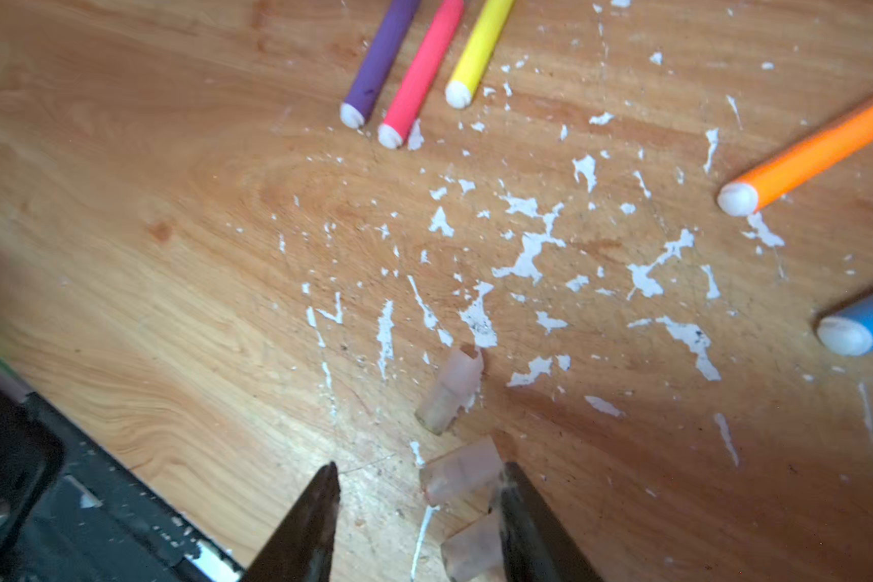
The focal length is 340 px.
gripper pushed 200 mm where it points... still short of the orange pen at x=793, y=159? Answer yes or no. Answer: No.
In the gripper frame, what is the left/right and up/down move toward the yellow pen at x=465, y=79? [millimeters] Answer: 29 mm to the right, then 99 mm up.
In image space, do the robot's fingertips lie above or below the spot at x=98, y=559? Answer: Above.
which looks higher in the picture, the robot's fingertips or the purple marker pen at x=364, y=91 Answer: The purple marker pen at x=364, y=91.
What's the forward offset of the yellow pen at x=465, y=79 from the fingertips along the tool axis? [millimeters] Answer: 157 mm.
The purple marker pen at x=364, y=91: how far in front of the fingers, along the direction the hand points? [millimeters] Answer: 169 mm.
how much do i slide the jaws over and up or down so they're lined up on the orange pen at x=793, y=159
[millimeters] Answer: 166 mm to the right, then 67 mm up.
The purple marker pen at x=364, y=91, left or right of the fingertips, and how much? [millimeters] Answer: 30 mm to the left.
